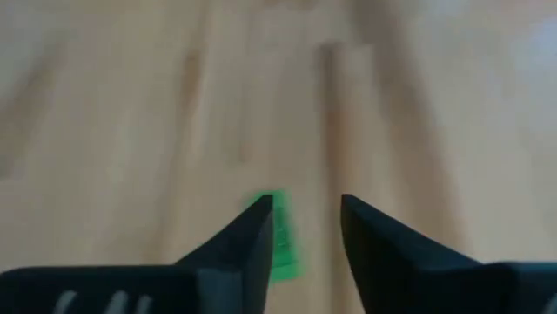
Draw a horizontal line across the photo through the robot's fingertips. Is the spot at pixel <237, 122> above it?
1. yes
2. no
1
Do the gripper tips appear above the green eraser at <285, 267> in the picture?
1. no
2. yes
2
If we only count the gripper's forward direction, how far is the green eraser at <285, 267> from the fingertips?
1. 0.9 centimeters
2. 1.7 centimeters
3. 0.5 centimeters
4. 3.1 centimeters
4
